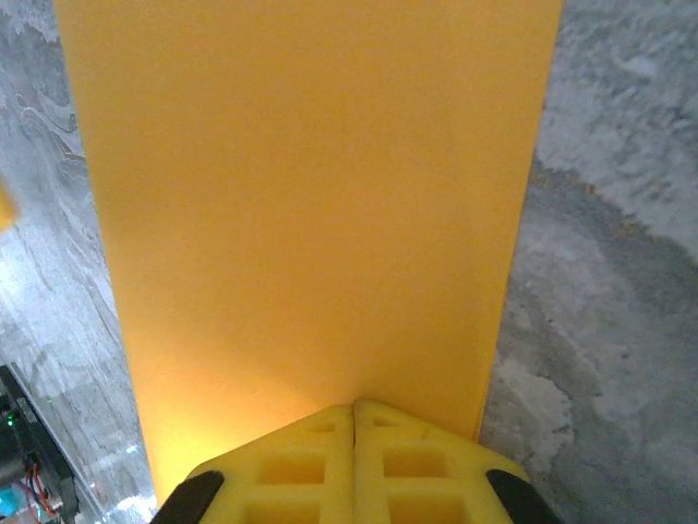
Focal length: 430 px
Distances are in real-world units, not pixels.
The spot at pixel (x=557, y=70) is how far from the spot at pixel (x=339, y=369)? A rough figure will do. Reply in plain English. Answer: Going straight from the spot at pixel (x=339, y=369) to the spot at pixel (x=557, y=70) covers 7 cm.
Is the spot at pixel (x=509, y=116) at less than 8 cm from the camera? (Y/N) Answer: Y.
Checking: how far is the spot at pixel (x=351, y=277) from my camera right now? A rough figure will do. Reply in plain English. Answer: From the viewpoint of this photo, the spot at pixel (x=351, y=277) is 8 cm away.
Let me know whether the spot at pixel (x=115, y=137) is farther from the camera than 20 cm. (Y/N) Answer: N.
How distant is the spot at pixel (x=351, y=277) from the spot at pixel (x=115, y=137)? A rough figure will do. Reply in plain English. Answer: The spot at pixel (x=115, y=137) and the spot at pixel (x=351, y=277) are 11 cm apart.
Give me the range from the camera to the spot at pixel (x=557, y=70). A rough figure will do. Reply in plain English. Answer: In this image, the depth of the spot at pixel (x=557, y=70) is roughly 5 cm.
